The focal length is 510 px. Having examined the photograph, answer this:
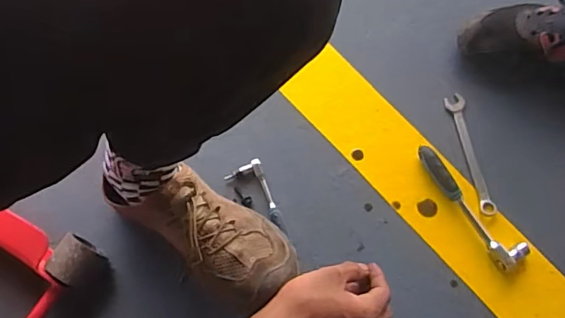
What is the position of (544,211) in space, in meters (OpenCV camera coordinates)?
(0.344, 0.069, 0.673)

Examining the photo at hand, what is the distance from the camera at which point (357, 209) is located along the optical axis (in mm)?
681

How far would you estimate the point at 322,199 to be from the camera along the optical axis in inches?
27.00

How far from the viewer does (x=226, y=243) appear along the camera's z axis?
0.563 m

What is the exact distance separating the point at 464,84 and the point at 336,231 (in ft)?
0.909

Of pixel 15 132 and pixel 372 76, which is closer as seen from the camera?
pixel 15 132

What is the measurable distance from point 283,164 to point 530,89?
34.5 centimetres

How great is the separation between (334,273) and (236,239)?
11.3 cm

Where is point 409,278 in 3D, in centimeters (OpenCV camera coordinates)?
(16.1, 15.2, 64.7)

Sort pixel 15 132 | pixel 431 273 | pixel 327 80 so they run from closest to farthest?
pixel 15 132, pixel 431 273, pixel 327 80

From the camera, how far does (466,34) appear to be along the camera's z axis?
0.704m

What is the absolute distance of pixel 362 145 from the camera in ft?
2.315

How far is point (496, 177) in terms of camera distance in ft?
2.319

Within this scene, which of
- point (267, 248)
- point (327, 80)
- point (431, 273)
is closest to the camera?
point (267, 248)

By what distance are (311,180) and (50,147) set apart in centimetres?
38.8

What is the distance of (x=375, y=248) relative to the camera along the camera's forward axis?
66.2 centimetres

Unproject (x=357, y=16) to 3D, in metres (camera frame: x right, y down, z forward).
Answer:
(0.111, -0.212, 0.759)

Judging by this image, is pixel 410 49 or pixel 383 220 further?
pixel 410 49

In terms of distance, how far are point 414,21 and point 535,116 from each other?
216mm

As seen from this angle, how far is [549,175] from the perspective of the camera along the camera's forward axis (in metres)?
0.680

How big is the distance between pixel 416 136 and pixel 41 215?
50.9cm

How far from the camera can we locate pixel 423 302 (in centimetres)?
63.7

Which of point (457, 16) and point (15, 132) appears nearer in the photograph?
point (15, 132)
